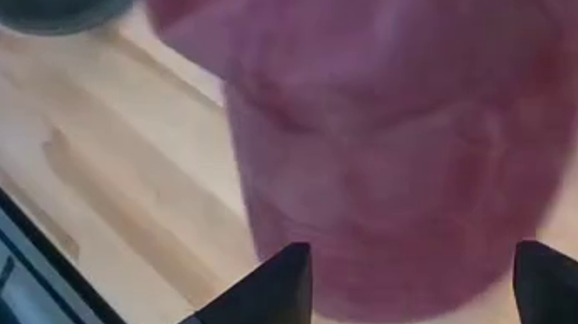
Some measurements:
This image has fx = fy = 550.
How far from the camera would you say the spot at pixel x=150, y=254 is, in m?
0.342
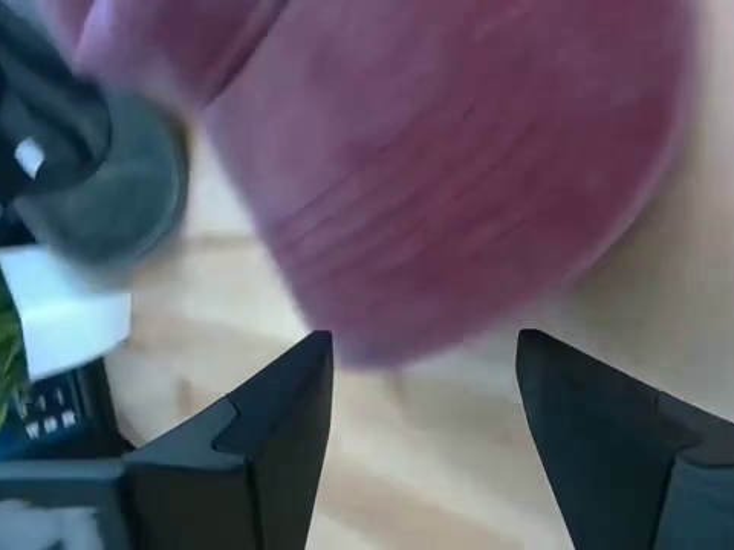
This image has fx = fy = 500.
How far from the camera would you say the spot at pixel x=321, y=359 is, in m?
0.092
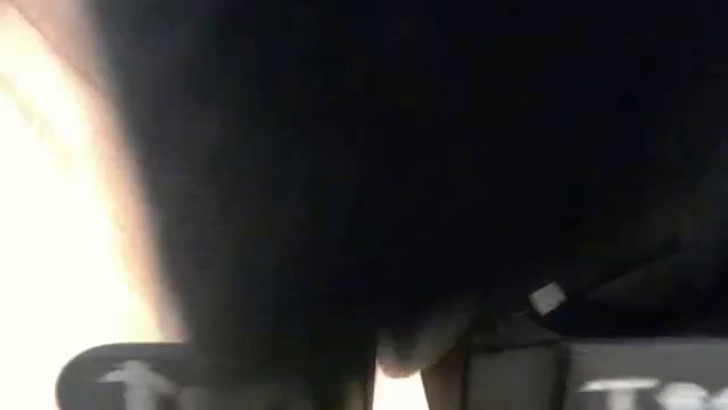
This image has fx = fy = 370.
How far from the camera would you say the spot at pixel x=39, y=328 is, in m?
0.307
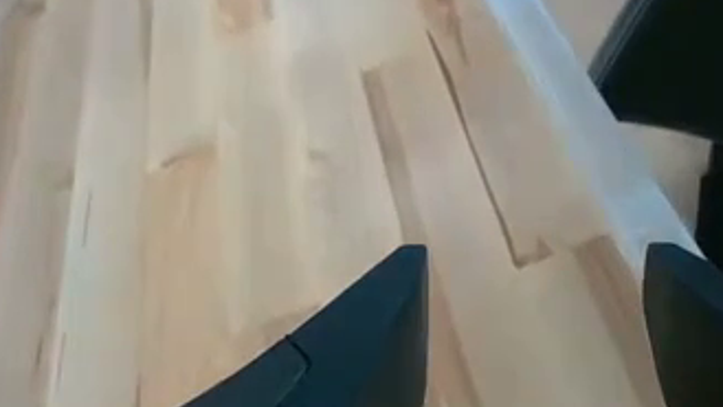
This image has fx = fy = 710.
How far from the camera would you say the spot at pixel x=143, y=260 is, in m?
0.384
